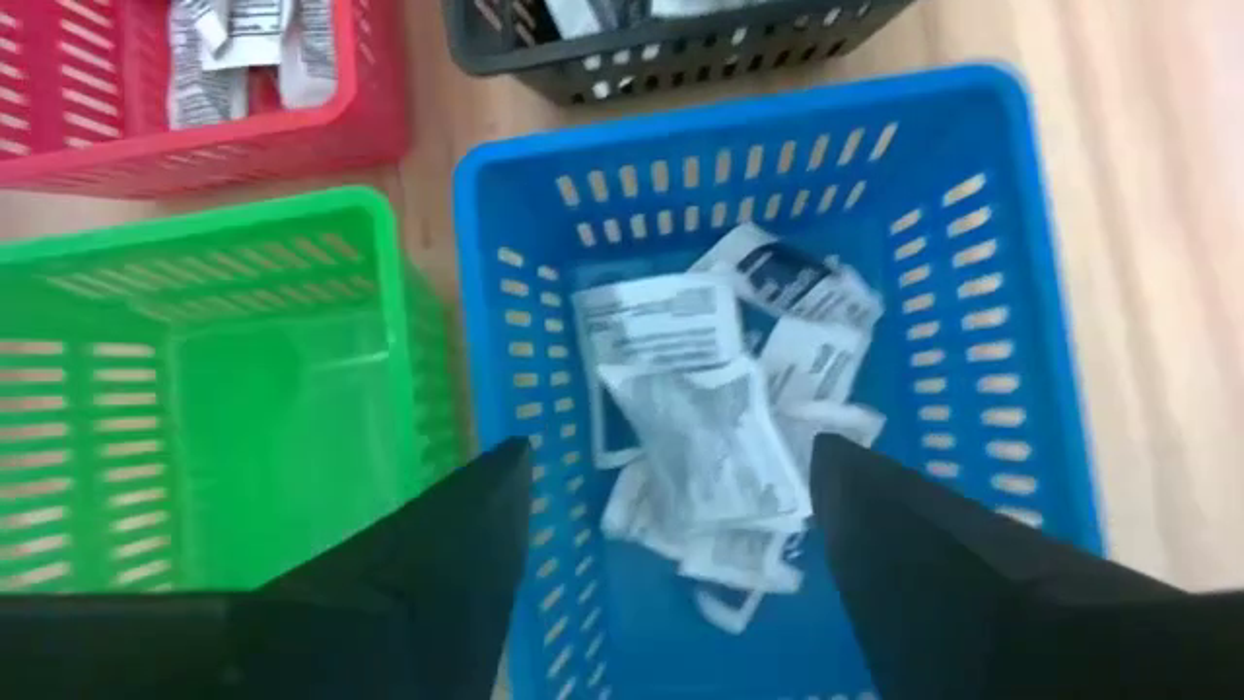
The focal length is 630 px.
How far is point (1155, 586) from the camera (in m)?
0.06
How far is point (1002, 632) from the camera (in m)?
0.06
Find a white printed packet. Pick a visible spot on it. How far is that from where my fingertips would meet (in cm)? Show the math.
Where the fingertips would meet: pixel (681, 460), depth: about 10.9 cm
White printed packet: pixel (727, 479), depth: about 15.5 cm
Ahead = object depth - fingertip depth = 15.5 - 10.9 = 4.6 cm
Right of the fingertips: about 1.6 cm
Down from the fingertips: about 1.3 cm
Distance = sqrt(ahead^2 + right^2 + down^2) = sqrt(4.6^2 + 1.6^2 + 1.3^2) = 5.0 cm
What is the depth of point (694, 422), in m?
0.15
